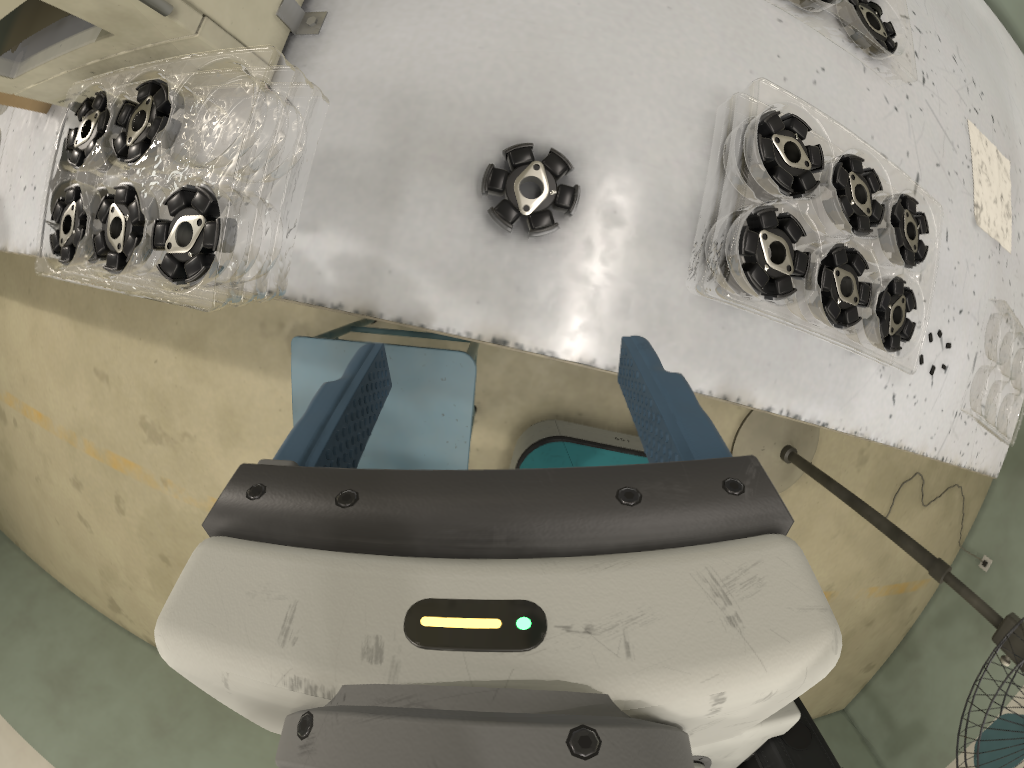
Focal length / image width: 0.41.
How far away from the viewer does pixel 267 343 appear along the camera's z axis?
108.6 centimetres

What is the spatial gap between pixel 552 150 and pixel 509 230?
0.07m

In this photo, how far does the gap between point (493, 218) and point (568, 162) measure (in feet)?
0.22

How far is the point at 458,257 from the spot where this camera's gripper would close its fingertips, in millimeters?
168

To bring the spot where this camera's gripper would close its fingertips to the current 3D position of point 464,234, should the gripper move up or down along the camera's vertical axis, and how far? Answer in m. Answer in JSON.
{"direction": "up", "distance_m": 0.102}

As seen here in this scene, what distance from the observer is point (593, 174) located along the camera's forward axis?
0.29 meters

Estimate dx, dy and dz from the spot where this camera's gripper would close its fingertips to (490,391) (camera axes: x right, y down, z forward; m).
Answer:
(-0.054, 0.029, 0.977)

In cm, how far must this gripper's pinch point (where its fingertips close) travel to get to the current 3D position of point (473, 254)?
16.7

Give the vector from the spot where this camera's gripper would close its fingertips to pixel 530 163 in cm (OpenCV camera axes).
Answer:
(1.7, -14.6, 10.7)

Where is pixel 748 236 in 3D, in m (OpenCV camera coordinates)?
(0.163, -0.101, 0.249)

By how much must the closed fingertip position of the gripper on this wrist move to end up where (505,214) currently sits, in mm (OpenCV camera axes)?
(-1, -108, 113)

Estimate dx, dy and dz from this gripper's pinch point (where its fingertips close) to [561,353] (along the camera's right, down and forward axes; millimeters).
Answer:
(42, -15, 161)

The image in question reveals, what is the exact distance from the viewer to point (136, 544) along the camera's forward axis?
4.195 ft

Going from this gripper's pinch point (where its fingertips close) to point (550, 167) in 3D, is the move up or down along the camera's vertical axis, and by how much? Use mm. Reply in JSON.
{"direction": "up", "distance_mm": 142}

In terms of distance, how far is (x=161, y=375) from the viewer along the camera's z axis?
1.10m

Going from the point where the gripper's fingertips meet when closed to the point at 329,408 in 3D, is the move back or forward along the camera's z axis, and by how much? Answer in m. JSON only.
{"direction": "back", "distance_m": 0.044}

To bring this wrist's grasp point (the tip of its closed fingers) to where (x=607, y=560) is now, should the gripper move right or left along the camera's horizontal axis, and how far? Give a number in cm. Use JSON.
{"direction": "right", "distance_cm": 1.8}

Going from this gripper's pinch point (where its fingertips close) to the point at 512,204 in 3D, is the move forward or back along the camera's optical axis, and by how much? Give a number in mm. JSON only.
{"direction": "forward", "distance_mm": 113}

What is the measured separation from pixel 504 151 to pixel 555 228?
66 mm

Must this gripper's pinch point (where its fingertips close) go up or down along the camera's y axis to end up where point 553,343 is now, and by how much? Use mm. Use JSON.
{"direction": "up", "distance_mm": 22}
